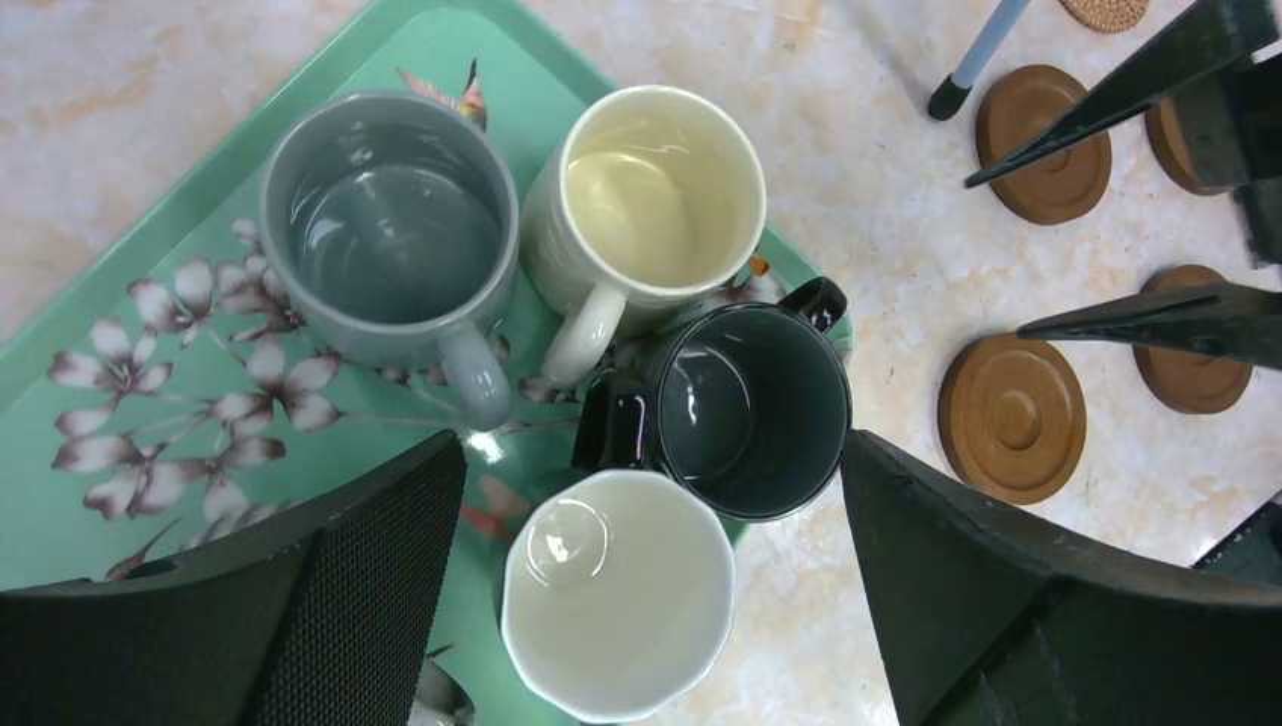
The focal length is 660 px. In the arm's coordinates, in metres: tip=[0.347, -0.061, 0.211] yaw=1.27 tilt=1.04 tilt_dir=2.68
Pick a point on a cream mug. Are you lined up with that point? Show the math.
Cream mug: pixel (643, 215)
Where the gripper would land if lowered straight down: (570, 452)
Offset right in the image ≈ 0.043 m
Offset up in the image ≈ 0.127 m
Image right, in the arm's axes = (cos(yaw), sin(yaw)) = (cos(1.27), sin(1.27)) = (0.296, 0.955)
Image up, in the arm's axes = (-sin(yaw), cos(yaw)) = (-0.955, 0.296)
Move = offset right × image right + offset up × image up = 0.043 × (0.296, 0.955) + 0.127 × (-0.955, 0.296) = (-0.109, 0.079) m
Target = tip + move = (0.347, -0.061) + (-0.109, 0.079) = (0.238, 0.018) m
Distance to move = √((-0.109)² + 0.079²) = 0.135 m
Lined up (within 0.02 m)? 0.135 ≥ 0.02, so no
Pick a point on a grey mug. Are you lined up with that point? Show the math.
Grey mug: pixel (389, 189)
Where the gripper would land if lowered straight down: (570, 452)
Offset right in the image ≈ -0.083 m
Offset up in the image ≈ 0.123 m
Image right, in the arm's axes = (cos(yaw), sin(yaw)) = (cos(1.27), sin(1.27)) = (0.296, 0.955)
Image up, in the arm's axes = (-sin(yaw), cos(yaw)) = (-0.955, 0.296)
Move = offset right × image right + offset up × image up = -0.083 × (0.296, 0.955) + 0.123 × (-0.955, 0.296) = (-0.142, -0.043) m
Target = tip + move = (0.347, -0.061) + (-0.142, -0.043) = (0.205, -0.104) m
Distance to move = √((-0.142)² + (-0.043)²) = 0.148 m
Lined up (within 0.02 m)? 0.148 ≥ 0.02, so no
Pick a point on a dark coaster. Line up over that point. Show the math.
Dark coaster: pixel (1012, 407)
Where the gripper would land if lowered straight down: (570, 452)
Offset right in the image ≈ 0.291 m
Offset up in the image ≈ 0.032 m
Image right, in the arm's axes = (cos(yaw), sin(yaw)) = (cos(1.27), sin(1.27)) = (0.296, 0.955)
Image up, in the arm's axes = (-sin(yaw), cos(yaw)) = (-0.955, 0.296)
Move = offset right × image right + offset up × image up = 0.291 × (0.296, 0.955) + 0.032 × (-0.955, 0.296) = (0.056, 0.287) m
Target = tip + move = (0.347, -0.061) + (0.056, 0.287) = (0.403, 0.226) m
Distance to move = √(0.056² + 0.287²) = 0.292 m
Lined up already (within 0.02 m)? 0.292 ≥ 0.02, so no
